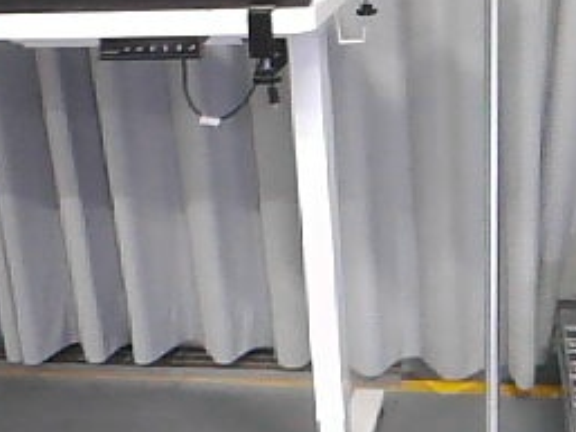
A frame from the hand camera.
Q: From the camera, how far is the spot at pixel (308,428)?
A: It's 207.1 centimetres away.
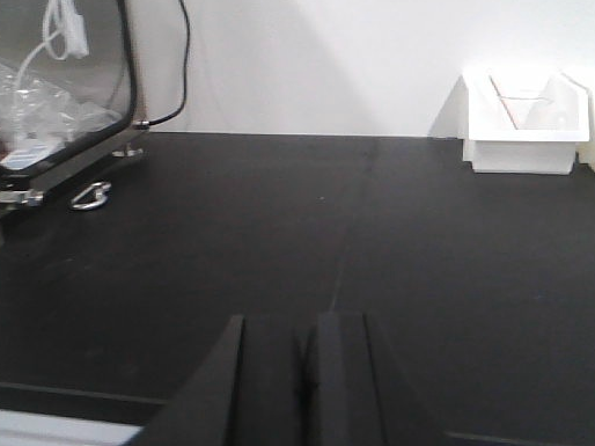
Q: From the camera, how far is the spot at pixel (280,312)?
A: It's 49.2 centimetres away.
